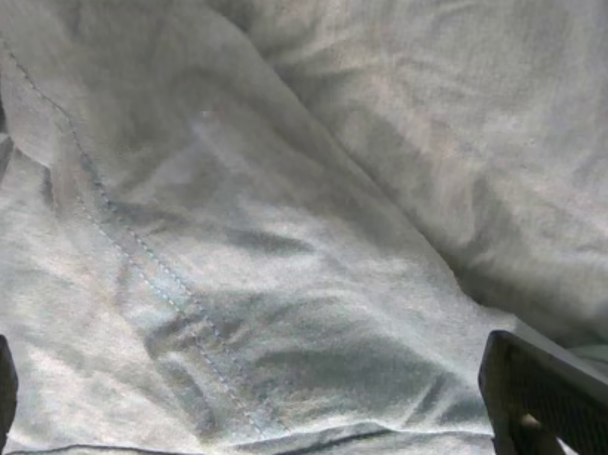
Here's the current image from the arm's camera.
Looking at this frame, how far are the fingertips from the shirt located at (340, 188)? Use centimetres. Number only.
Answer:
5.3
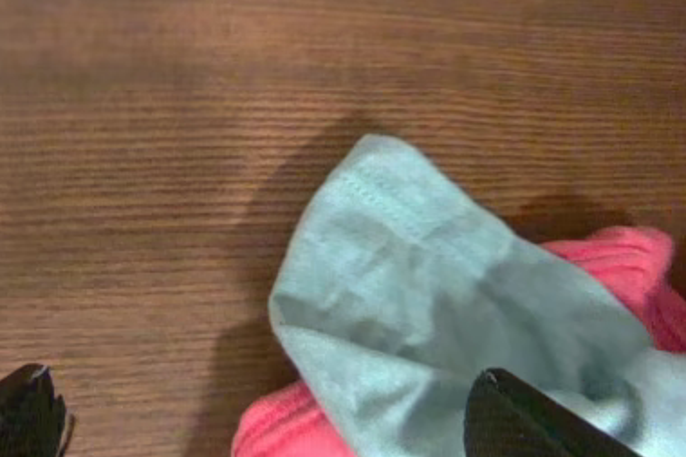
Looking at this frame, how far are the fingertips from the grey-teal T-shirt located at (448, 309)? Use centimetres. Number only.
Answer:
8.6
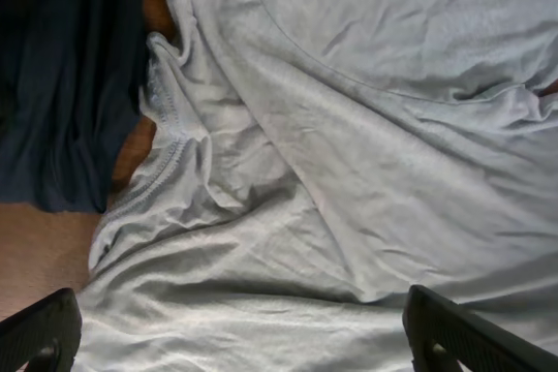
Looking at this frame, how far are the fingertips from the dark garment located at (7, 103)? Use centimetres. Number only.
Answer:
16.8
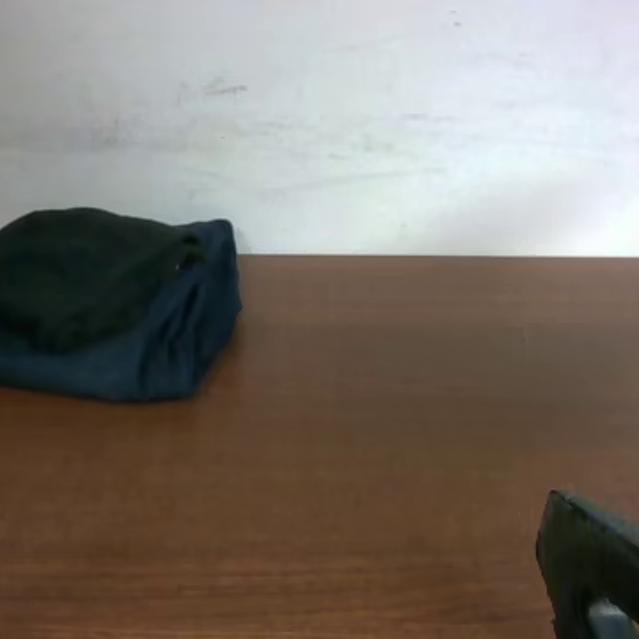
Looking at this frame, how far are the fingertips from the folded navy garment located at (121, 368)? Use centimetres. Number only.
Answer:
30.8
